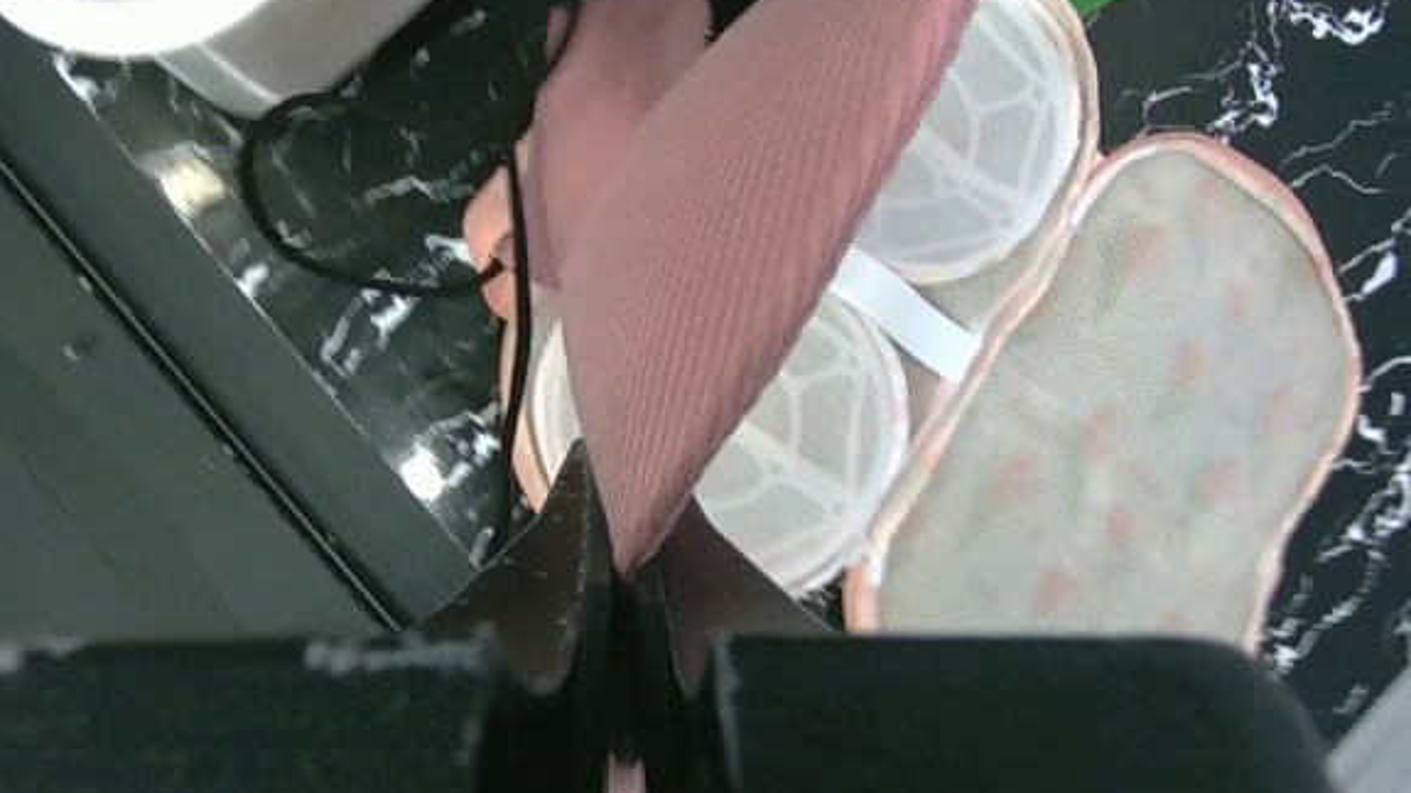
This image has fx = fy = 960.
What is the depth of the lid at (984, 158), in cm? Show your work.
Actual span ≈ 13.1 cm
Endpoints: (922, 281), (1055, 21)
Span in pixels = √((1055 − 922)² + (281 − 21)²) = 292 px
Depth = focal length × actual span ÷ span in pixels = 960 × 13.1 ÷ 292 = 43.1 cm
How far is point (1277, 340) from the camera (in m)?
0.453
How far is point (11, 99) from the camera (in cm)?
37.6
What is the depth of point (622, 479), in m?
0.109
